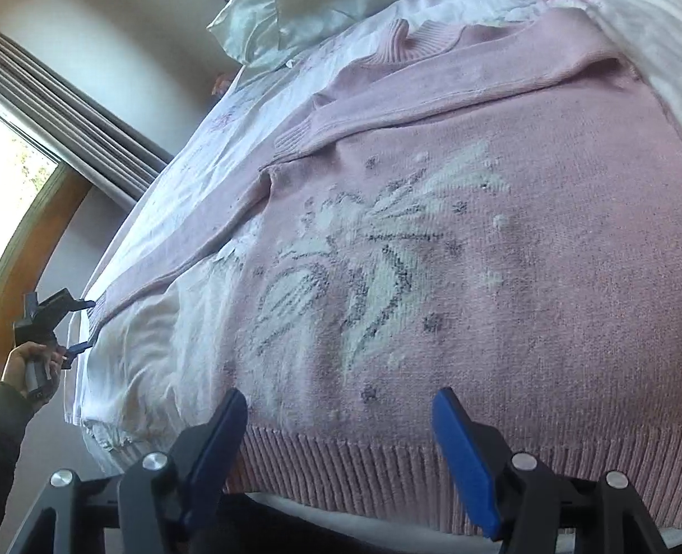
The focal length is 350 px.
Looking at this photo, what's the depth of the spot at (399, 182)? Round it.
Approx. 29 cm.
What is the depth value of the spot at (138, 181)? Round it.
Approx. 125 cm.
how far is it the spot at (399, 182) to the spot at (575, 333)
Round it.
Approx. 19 cm.
